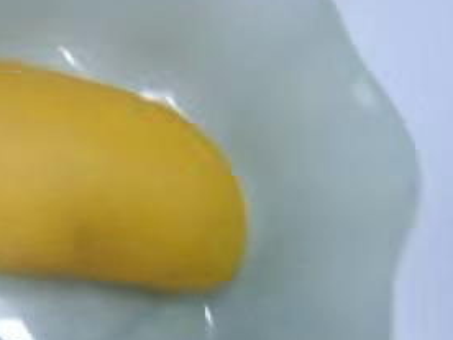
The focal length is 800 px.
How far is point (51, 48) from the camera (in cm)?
27.3
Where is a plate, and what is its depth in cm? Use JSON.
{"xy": [345, 189], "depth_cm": 23.9}
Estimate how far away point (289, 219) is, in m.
0.251
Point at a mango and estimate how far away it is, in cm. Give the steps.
Position in the image: (54, 196)
Opposite edges: (44, 276), (68, 74)
Apparent size = √((68 − 44)² + (276 − 74)²) = 203 px
True size ≈ 5.9 cm
Depth = focal length × true size ÷ apparent size = 800 × 5.9 ÷ 203 = 23.3 cm
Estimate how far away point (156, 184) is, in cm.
22.1
